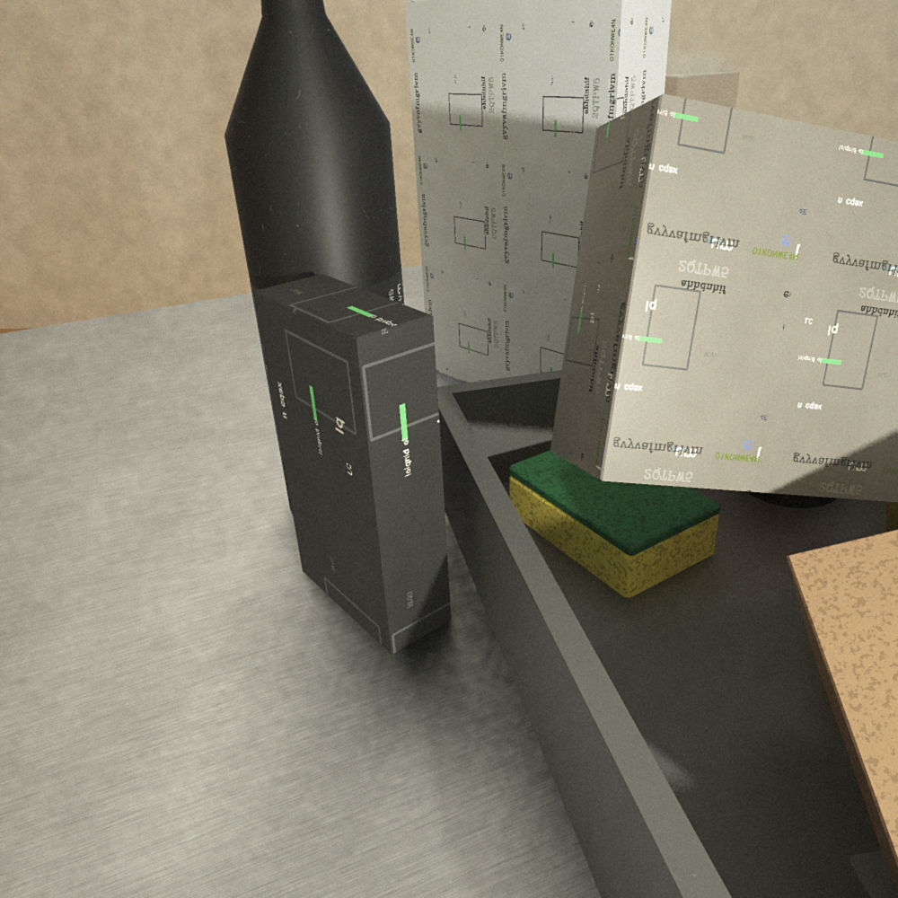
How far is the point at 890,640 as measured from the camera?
0.25 m

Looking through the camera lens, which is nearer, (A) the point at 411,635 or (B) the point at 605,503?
(A) the point at 411,635

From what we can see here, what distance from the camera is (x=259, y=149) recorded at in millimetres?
383

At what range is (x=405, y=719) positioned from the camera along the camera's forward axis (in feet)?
1.17

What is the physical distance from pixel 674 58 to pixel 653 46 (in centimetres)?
264.8

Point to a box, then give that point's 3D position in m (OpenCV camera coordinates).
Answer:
[361,451], at (-0.038, 0.001, 0.340)

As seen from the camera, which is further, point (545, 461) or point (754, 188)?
point (545, 461)

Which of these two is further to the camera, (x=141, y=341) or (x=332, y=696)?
(x=141, y=341)

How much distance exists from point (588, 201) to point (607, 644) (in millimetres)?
213

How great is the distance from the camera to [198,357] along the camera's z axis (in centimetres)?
76.5

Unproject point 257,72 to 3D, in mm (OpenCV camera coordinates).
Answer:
(-94, -186, 382)

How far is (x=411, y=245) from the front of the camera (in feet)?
10.44

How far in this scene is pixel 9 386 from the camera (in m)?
0.72

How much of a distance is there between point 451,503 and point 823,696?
8.81 inches

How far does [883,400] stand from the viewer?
1.104ft

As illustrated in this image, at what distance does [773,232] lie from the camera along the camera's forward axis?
12.21 inches

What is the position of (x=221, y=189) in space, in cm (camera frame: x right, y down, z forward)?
(-92.2, -104.9, 313.6)

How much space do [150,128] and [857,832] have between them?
11.028ft
